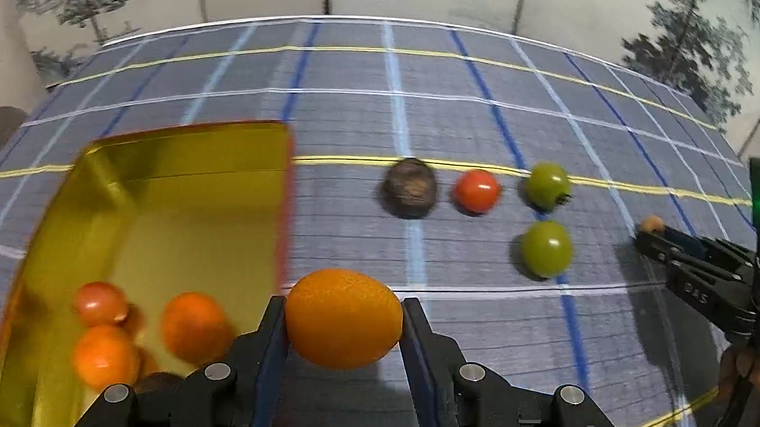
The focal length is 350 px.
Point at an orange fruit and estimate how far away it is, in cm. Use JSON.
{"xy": [344, 320], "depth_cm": 10.0}
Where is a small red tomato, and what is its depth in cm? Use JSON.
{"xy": [99, 304], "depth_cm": 16.0}
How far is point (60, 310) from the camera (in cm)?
17.8
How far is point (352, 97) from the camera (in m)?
0.328
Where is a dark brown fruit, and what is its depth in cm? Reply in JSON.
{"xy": [409, 187], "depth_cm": 22.0}
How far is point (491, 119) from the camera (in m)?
0.310
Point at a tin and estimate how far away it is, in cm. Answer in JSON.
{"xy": [60, 285], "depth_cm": 18.5}
